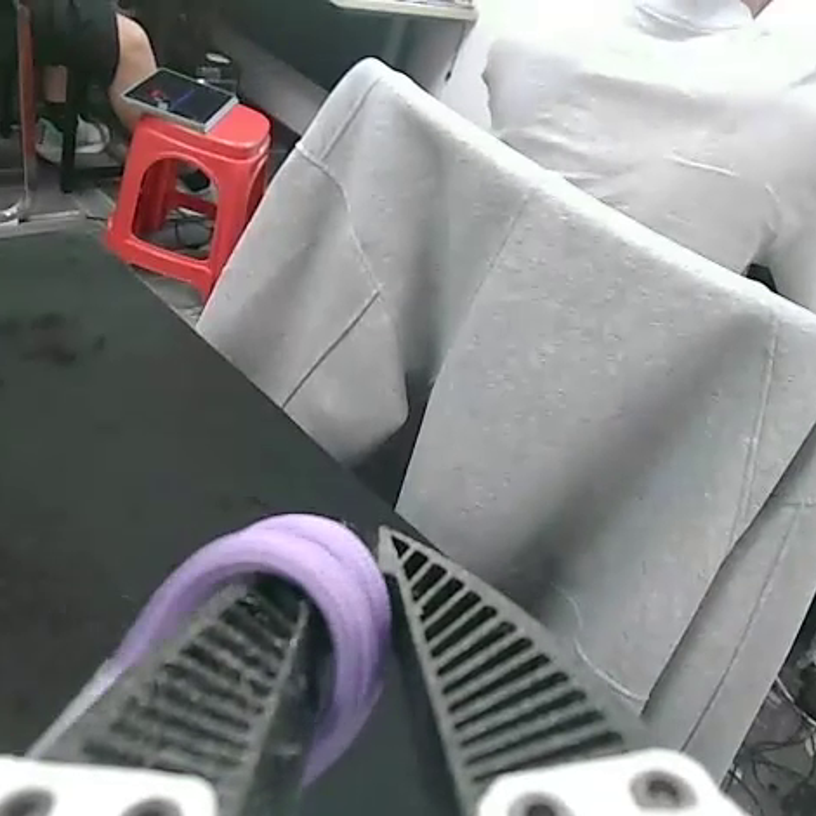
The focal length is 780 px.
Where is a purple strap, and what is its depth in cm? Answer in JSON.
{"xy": [309, 551], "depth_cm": 11.2}
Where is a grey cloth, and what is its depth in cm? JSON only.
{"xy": [644, 433], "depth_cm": 58.0}
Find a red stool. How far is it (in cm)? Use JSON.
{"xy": [231, 151], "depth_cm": 173.1}
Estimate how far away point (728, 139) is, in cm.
73.7
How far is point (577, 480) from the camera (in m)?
0.611
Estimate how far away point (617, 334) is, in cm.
56.1
